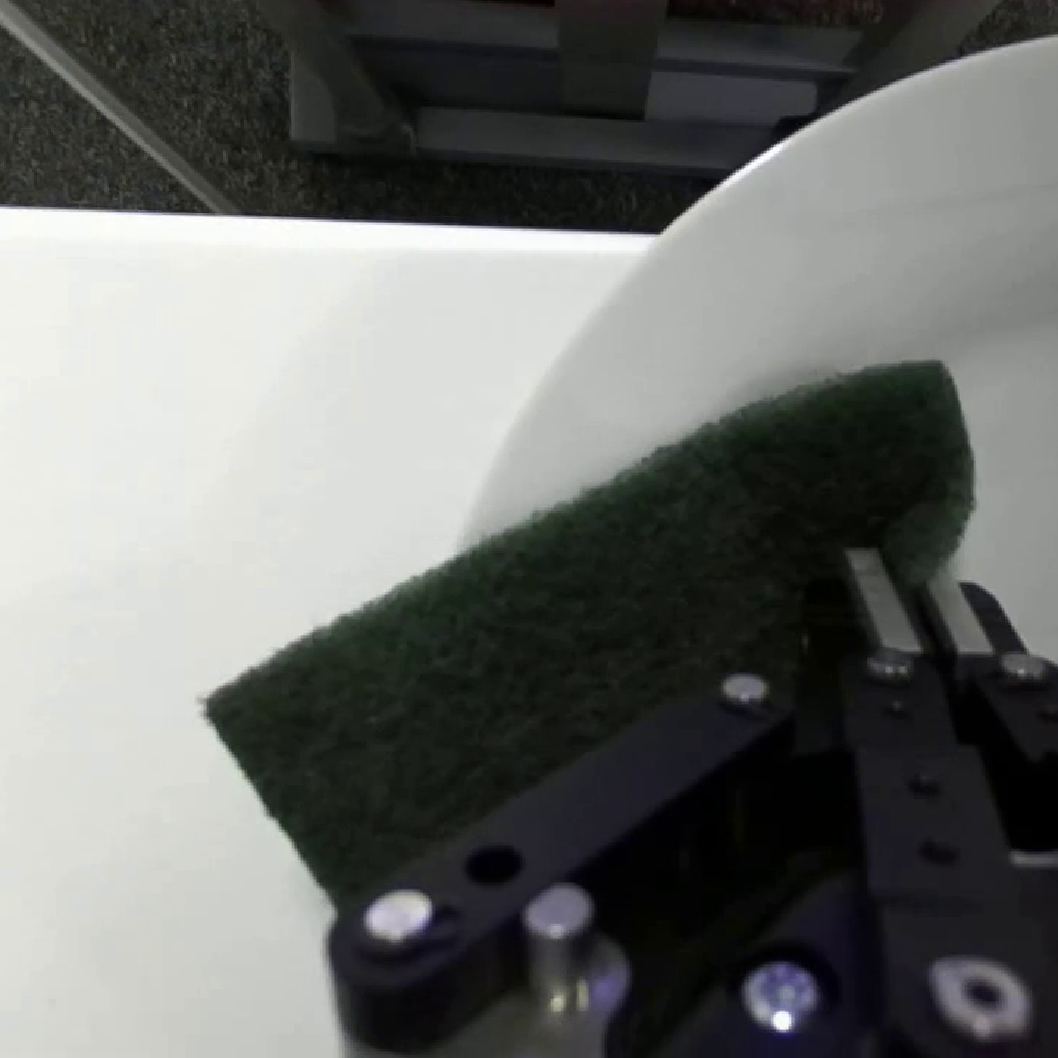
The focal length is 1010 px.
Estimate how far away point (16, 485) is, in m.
0.169
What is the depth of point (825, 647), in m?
0.148
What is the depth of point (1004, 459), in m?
0.180
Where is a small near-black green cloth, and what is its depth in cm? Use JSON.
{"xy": [407, 717], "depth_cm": 16.1}
